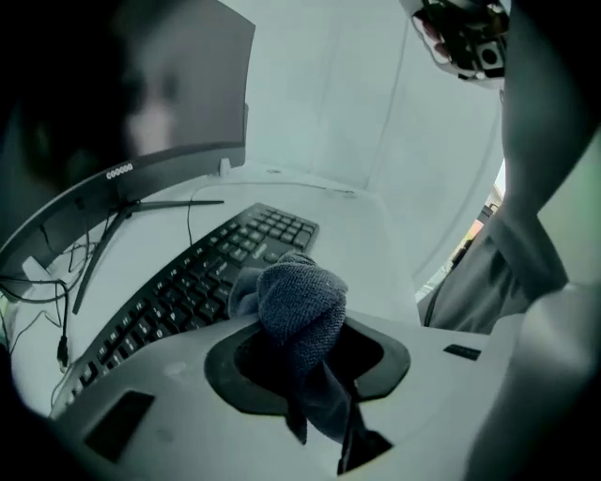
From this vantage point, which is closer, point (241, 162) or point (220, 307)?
point (220, 307)

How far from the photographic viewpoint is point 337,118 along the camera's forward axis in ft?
1.56

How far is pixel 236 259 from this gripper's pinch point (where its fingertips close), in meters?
0.10

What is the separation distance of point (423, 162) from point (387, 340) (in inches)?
27.73

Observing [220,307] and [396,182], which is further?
[396,182]

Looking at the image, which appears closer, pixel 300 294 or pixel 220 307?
pixel 300 294

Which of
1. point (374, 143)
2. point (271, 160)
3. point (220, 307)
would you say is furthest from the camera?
point (271, 160)

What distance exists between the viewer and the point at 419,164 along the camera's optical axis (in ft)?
1.48

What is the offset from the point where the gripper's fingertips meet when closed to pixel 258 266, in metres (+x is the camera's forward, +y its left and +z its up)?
(0.043, 0.056, 0.023)

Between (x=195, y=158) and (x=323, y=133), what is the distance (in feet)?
1.65

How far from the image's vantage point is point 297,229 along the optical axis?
219mm

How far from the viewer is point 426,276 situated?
67.2 cm

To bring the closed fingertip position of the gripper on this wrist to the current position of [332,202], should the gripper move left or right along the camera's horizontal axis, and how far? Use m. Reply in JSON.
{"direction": "right", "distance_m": 0.079}

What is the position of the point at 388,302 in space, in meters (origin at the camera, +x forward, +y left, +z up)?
(0.156, -0.110, -0.080)

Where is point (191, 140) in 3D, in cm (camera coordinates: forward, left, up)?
(20.3, 21.9, 19.6)

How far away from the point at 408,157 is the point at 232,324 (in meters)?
0.73

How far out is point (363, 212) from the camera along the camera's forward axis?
0.37 meters

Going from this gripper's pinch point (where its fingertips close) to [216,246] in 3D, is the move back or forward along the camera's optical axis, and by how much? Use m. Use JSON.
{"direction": "forward", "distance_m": 0.050}

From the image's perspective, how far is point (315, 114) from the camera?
490mm

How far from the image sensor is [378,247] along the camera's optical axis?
0.814 feet

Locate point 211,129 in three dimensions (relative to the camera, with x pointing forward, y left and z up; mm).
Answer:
(231, 196, 241)

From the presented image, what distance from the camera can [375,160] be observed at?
0.51 meters

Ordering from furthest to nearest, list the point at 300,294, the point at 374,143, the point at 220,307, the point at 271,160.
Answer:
the point at 271,160 → the point at 374,143 → the point at 220,307 → the point at 300,294

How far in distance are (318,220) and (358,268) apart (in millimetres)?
133

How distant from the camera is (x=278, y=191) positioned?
38.7cm

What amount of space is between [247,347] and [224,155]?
52.9cm

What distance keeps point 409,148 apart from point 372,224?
447 mm
